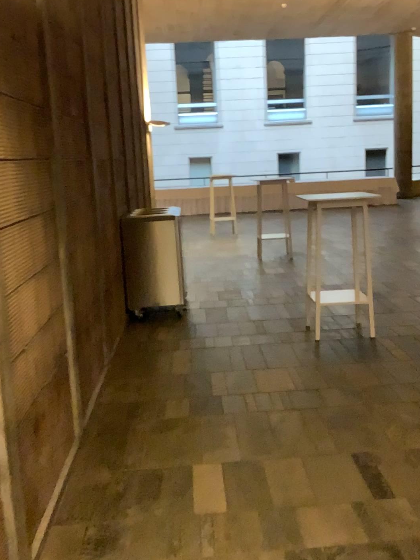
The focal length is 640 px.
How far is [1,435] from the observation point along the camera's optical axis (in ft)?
7.19

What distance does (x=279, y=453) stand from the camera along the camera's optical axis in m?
3.35

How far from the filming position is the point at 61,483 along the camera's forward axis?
3.10m

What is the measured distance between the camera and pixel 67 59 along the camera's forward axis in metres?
3.70

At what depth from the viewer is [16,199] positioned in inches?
101

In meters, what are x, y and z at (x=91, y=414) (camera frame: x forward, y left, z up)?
(4.01, 0.73, -0.83)

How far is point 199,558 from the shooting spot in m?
2.55

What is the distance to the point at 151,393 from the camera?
4309 mm

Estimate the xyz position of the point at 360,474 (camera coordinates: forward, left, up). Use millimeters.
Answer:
(3082, -720, -928)

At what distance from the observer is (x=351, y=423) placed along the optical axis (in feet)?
12.0

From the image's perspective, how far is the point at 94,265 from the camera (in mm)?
4577

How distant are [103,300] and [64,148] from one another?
5.05 feet

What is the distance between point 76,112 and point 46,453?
214cm

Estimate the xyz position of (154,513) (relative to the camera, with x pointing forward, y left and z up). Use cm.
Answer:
(288, 24, -103)

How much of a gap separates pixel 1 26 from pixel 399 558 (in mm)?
2547

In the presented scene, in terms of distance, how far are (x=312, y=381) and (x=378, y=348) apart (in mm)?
821
